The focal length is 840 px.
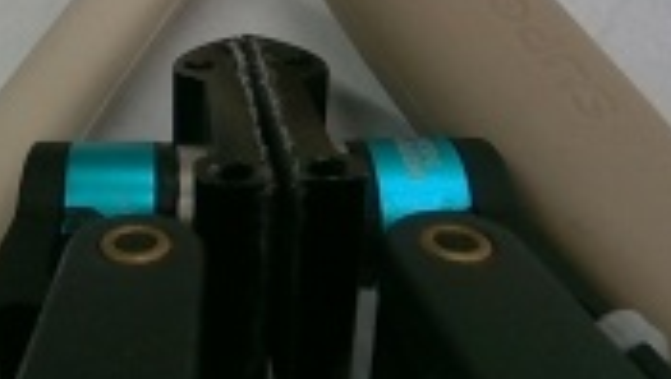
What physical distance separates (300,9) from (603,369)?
0.074m

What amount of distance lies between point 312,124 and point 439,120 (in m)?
0.013

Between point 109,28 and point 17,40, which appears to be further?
point 17,40

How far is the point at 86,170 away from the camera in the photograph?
0.252 ft

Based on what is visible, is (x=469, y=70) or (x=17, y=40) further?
(x=17, y=40)

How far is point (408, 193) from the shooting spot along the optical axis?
7.7cm

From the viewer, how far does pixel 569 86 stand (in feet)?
0.266

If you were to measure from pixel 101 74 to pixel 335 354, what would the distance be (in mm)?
45

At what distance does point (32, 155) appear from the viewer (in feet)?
0.256

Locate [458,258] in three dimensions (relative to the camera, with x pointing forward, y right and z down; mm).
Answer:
(68, 9, 5)

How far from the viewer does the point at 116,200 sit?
76mm

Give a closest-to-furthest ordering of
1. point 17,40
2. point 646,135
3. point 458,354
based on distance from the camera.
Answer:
point 458,354 < point 646,135 < point 17,40

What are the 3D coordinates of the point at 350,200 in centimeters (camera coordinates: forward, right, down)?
(7.3, 0.1, 0.1)

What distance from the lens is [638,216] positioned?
77 mm

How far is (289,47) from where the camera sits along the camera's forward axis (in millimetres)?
94

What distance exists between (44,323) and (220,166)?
23 millimetres

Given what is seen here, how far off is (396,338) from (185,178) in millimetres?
23

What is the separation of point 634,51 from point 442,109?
1.50 inches

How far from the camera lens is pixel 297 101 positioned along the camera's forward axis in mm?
84

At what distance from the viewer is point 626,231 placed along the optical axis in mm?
77

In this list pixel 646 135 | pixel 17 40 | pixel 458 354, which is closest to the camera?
pixel 458 354

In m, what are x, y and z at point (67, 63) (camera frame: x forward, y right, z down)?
(0.097, -0.032, -0.015)
